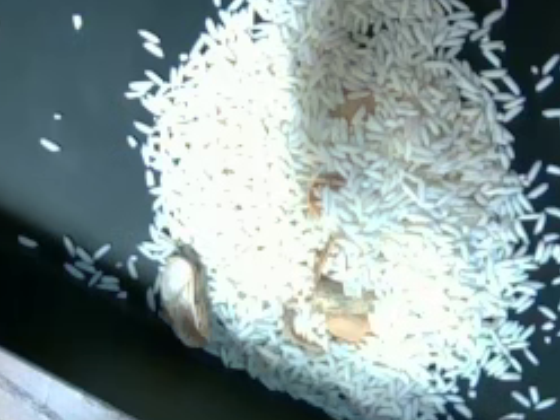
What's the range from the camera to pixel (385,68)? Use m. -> 0.203m.
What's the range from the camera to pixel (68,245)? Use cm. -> 21.6cm.
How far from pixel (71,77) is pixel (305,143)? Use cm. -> 6.9cm.
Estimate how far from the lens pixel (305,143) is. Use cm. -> 20.5cm.
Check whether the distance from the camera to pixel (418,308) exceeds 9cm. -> Yes.
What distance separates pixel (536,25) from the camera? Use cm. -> 20.2cm.
